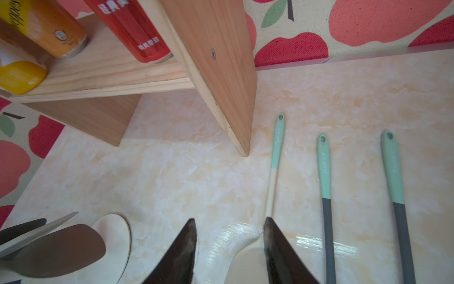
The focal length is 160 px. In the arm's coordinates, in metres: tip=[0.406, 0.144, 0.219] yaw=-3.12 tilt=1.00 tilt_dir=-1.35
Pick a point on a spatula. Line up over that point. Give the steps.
Spatula: pixel (248, 265)
Where the gripper would land: (263, 230)
Offset right in the image ≈ -0.028 m
Offset up in the image ≈ -0.046 m
Image right, in the arm's axes = (cos(yaw), sin(yaw)) = (cos(-3.12), sin(-3.12)) = (-1.000, -0.022)
Image up, in the arm's axes = (-sin(yaw), cos(yaw)) = (0.022, -1.000)
Move = offset right × image right + offset up × image up = -0.028 × (-1.000, -0.022) + (-0.046) × (0.022, -1.000) = (0.027, 0.047) m
New position = tip + move = (0.406, 0.144) + (0.027, 0.047) = (0.433, 0.191) m
Distance to move = √(0.027² + 0.047²) = 0.054 m
Already lined up (within 0.02 m)? 0.054 ≥ 0.02, so no
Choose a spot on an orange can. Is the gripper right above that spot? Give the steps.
Orange can: pixel (70, 40)
Where the gripper would land: (263, 230)
Offset right in the image ≈ -0.253 m
Offset up in the image ≈ 0.238 m
Image right, in the arm's axes = (cos(yaw), sin(yaw)) = (cos(-3.12), sin(-3.12)) = (-1.000, -0.022)
Image up, in the arm's axes = (-sin(yaw), cos(yaw)) = (0.022, -1.000)
Move = offset right × image right + offset up × image up = -0.253 × (-1.000, -0.022) + 0.238 × (0.022, -1.000) = (0.258, -0.232) m
New position = tip + move = (0.406, 0.144) + (0.258, -0.232) = (0.664, -0.088) m
Distance to move = √(0.258² + (-0.232)²) = 0.347 m
Lined up (within 0.02 m)? 0.347 ≥ 0.02, so no
